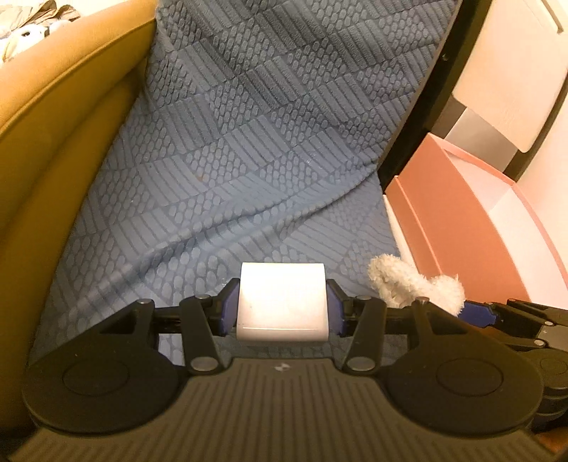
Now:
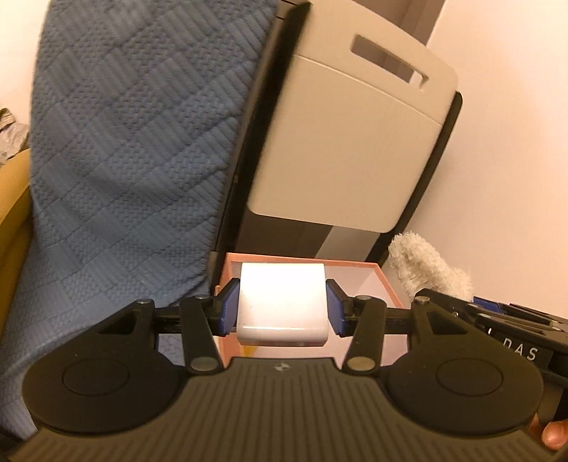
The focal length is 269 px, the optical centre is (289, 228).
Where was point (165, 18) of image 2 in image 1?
out of view
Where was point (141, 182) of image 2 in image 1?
[347, 32]
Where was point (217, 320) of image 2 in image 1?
on the gripper
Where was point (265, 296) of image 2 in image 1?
moved
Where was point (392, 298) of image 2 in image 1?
[532, 212]
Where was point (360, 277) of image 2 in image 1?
[501, 191]
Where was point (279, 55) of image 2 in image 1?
out of view
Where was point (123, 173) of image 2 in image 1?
[327, 16]
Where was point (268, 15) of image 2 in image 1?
out of view
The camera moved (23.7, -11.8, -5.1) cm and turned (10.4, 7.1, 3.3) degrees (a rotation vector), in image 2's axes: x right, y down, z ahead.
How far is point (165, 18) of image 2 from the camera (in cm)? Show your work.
In image 1: out of view, so can't triangulate
Depth by eye ~ 22.6 cm
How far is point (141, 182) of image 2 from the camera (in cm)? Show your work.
In image 1: (347, 32)
Lens distortion: too large to triangulate
Depth by eye ~ 34.2 cm
